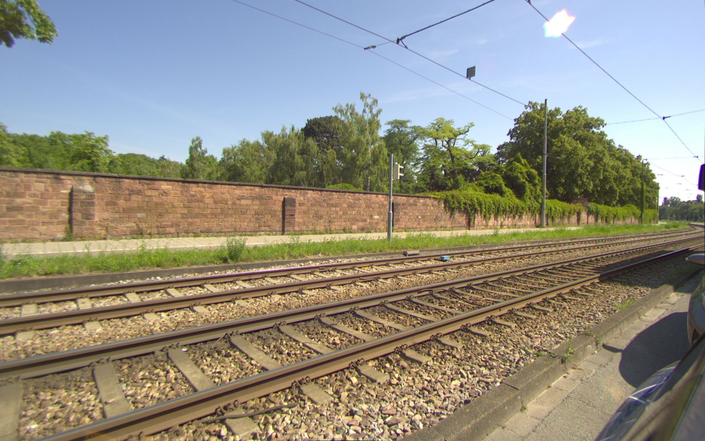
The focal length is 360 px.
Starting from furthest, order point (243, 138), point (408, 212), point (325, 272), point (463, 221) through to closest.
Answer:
point (243, 138)
point (463, 221)
point (408, 212)
point (325, 272)

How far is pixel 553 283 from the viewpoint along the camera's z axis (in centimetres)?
814

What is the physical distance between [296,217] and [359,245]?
5.61 metres

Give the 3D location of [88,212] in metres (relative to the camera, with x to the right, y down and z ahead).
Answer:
(-8.07, -0.13, 11.33)

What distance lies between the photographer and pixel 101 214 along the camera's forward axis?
38.2 ft

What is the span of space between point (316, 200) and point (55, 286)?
37.6 ft

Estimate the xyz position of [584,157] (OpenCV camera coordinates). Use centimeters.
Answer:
(2915, -698, 4492)

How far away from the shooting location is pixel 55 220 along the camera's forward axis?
10907 millimetres

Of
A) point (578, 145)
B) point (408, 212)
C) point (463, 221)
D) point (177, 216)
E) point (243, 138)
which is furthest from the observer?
point (243, 138)

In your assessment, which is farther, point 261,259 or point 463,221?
point 463,221

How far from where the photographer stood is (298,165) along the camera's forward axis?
48.0m

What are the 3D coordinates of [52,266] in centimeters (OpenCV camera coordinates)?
(-528, 86, 653)

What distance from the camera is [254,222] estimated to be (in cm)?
1501

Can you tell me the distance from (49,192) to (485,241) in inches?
622

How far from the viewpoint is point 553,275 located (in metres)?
9.22

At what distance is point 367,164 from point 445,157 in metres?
19.3

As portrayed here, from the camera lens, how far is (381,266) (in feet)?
33.0

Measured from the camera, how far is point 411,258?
440 inches

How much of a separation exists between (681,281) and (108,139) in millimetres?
78284

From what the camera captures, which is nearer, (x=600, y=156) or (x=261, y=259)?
(x=261, y=259)

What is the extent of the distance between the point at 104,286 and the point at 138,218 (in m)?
6.32

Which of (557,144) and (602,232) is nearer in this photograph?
(602,232)

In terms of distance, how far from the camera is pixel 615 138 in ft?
208
